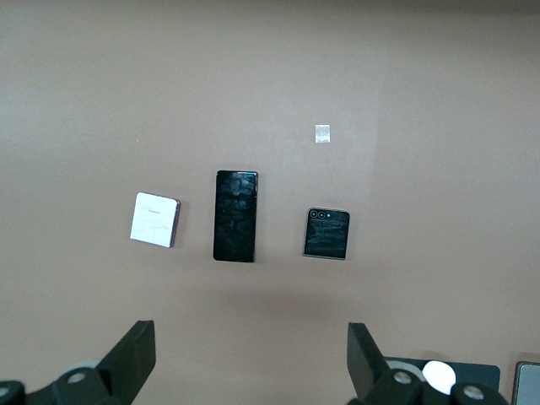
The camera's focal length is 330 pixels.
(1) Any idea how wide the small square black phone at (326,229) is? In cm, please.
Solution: Around 6.8 centimetres, I'd say.
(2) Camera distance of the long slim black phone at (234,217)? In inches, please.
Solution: It's roughly 22.3 inches from the lens.
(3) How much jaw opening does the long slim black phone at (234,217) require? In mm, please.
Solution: My estimate is 71 millimetres.
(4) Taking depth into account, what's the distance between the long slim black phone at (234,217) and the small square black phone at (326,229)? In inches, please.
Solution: Roughly 6.3 inches in a straight line.
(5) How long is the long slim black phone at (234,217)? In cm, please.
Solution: It's 15.5 centimetres long.
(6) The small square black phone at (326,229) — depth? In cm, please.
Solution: It's 55.5 centimetres away.
